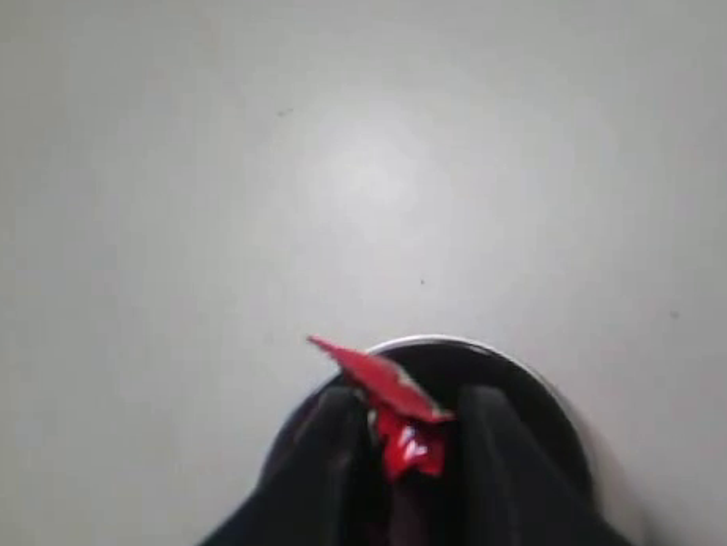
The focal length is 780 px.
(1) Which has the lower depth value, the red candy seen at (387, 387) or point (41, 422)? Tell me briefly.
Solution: The red candy seen at (387, 387), I think.
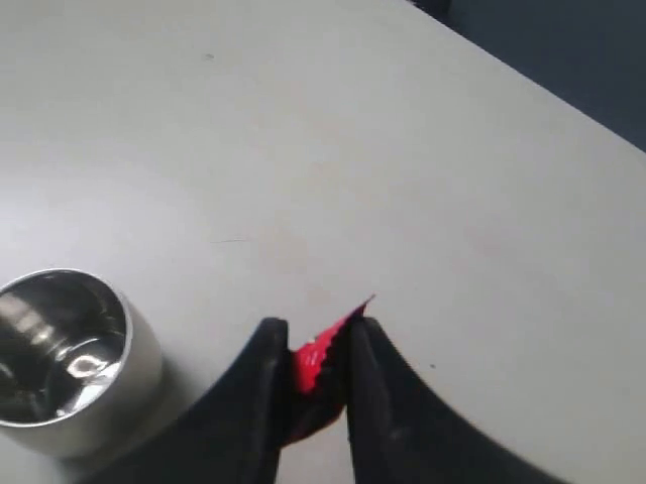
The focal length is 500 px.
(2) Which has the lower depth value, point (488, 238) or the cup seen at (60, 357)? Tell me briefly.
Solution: The cup seen at (60, 357), I think.
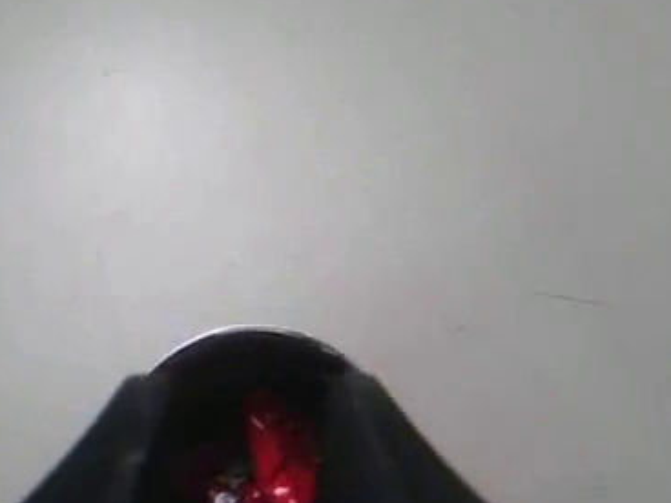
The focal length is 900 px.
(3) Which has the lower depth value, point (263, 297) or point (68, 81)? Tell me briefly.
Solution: Point (263, 297), I think.
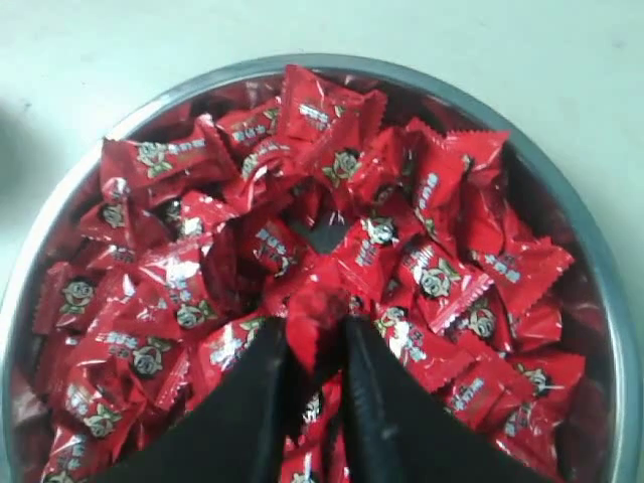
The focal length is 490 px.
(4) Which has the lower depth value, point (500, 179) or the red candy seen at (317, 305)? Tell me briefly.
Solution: The red candy seen at (317, 305), I think.
